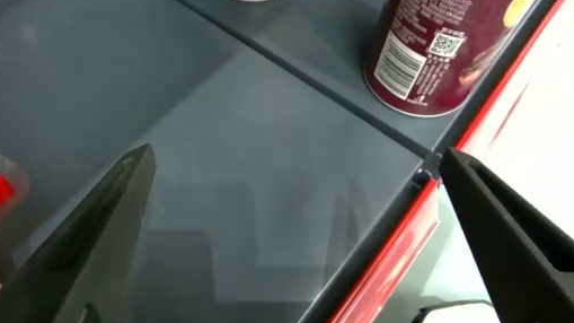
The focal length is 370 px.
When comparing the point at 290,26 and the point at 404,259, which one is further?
the point at 290,26

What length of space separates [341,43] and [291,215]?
12.6 centimetres

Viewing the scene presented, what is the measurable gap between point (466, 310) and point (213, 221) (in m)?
0.878

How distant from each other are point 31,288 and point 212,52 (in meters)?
0.203

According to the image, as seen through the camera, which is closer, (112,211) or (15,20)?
(112,211)

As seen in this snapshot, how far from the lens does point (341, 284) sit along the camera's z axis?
0.179 m

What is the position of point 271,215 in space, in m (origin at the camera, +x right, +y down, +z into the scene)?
(-0.008, 0.028, 0.194)

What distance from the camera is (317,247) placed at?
0.186 metres

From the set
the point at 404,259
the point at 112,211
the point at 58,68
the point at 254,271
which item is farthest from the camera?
the point at 58,68

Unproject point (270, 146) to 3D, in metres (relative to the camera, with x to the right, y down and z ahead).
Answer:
(-0.010, -0.008, 0.214)

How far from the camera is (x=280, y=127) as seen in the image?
0.726 feet

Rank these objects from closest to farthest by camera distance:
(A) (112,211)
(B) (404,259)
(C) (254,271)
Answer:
(A) (112,211) → (C) (254,271) → (B) (404,259)

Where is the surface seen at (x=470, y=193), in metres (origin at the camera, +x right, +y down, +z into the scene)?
(0.055, 0.010, 0.113)

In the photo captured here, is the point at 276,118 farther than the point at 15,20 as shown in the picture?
No

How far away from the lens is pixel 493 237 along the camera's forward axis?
101 millimetres

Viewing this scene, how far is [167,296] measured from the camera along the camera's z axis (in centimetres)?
17.2

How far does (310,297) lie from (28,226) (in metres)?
0.148

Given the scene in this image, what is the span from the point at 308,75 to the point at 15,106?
182 mm

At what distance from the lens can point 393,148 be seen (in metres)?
0.215

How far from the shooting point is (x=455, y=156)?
0.409 feet

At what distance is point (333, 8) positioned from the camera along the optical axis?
0.888ft

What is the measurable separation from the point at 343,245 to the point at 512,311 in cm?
9.9

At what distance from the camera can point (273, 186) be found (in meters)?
0.202
